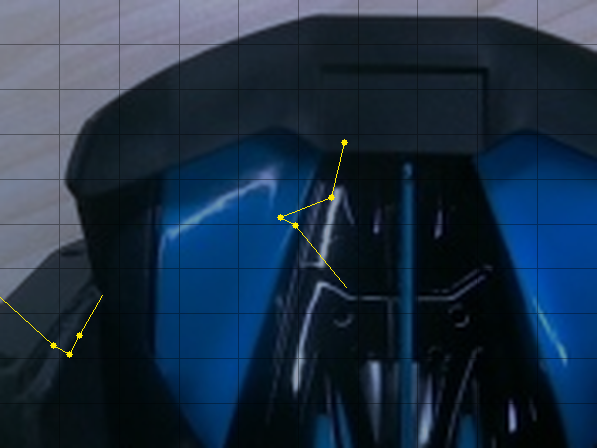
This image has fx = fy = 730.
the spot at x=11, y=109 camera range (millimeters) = 180
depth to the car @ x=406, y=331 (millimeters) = 74
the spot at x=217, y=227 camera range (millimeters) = 75
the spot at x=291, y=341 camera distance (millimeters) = 75
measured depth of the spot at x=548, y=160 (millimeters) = 72
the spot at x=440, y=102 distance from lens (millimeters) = 70
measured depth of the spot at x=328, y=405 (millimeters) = 75
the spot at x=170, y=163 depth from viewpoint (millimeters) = 74
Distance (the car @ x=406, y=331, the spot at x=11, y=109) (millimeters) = 139
